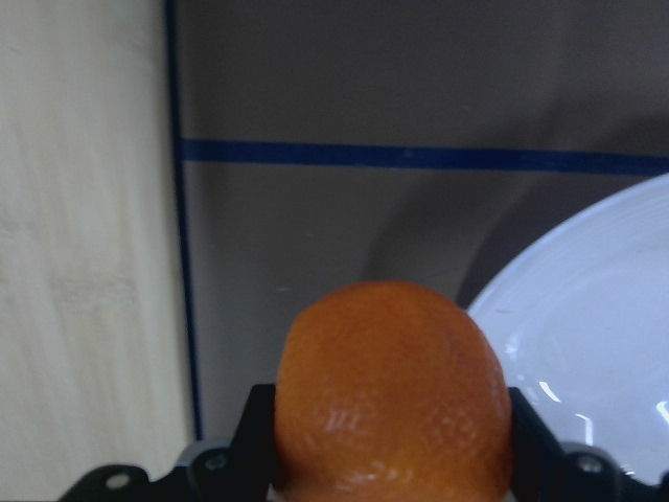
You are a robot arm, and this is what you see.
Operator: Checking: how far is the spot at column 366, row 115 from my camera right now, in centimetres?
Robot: I'd say 19.3 centimetres.
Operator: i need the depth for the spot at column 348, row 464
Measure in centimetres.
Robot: Depth: 11.6 centimetres.
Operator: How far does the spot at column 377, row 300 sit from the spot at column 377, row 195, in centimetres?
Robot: Estimated: 8.6 centimetres.
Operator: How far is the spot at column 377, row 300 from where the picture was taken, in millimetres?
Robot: The camera is 135 millimetres from the spot at column 377, row 300.
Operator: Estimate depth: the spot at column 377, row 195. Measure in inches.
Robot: The depth is 8.3 inches.
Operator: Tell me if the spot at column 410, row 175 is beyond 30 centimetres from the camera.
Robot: no
